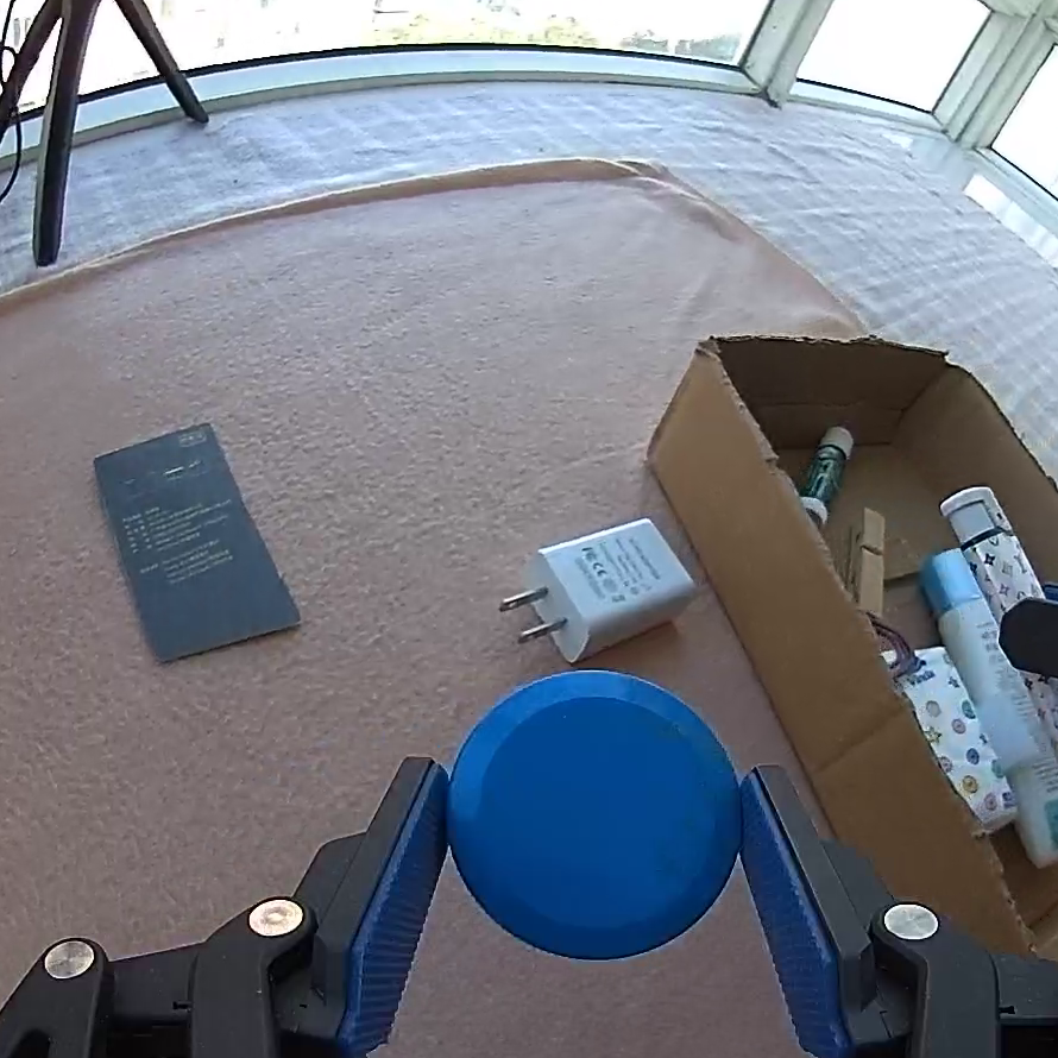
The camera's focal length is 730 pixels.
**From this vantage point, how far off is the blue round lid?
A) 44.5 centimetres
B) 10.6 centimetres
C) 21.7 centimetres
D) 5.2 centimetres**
B) 10.6 centimetres

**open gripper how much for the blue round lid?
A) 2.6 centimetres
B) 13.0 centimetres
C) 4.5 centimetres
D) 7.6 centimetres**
C) 4.5 centimetres

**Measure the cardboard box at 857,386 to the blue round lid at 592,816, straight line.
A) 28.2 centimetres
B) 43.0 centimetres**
A) 28.2 centimetres

